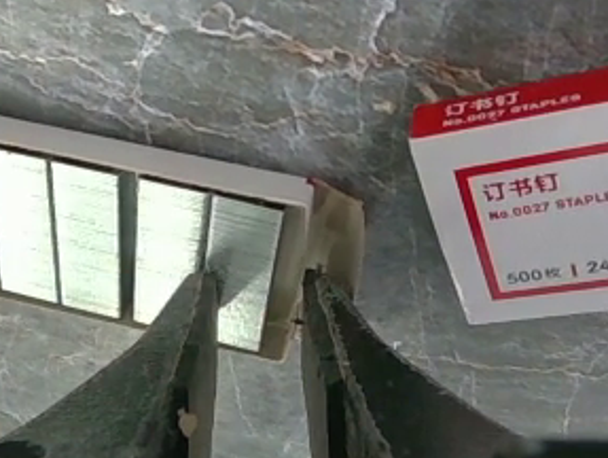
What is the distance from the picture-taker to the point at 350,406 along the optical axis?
90 millimetres

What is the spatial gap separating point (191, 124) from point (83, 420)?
0.065 meters

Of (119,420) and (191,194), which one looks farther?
(191,194)

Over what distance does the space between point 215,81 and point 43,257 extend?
0.053 m

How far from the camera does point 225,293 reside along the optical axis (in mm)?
156

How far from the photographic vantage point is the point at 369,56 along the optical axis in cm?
12.4

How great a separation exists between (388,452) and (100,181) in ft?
0.276

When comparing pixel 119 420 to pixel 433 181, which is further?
pixel 433 181

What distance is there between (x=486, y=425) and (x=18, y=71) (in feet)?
0.317

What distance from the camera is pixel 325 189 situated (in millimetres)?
141

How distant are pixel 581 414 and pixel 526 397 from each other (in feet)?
0.037

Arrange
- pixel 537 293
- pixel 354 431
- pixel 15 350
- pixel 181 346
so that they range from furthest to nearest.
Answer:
pixel 15 350 → pixel 537 293 → pixel 181 346 → pixel 354 431

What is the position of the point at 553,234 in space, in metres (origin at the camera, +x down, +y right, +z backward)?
(0.001, 0.037, -0.126)

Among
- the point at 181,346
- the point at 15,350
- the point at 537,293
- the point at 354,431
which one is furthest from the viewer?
the point at 15,350

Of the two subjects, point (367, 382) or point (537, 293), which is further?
point (537, 293)

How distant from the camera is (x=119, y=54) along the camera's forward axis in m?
0.132

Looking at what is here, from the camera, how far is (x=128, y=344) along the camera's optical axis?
180 millimetres

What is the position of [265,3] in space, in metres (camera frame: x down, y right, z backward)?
(-0.033, -0.006, -0.122)

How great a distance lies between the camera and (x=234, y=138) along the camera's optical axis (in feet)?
0.455

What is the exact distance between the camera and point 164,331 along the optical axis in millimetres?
115

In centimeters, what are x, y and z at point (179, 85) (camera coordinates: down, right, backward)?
(-2.3, -2.0, -13.4)

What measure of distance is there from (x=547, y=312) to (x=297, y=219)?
0.043 m

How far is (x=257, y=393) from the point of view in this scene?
0.597ft
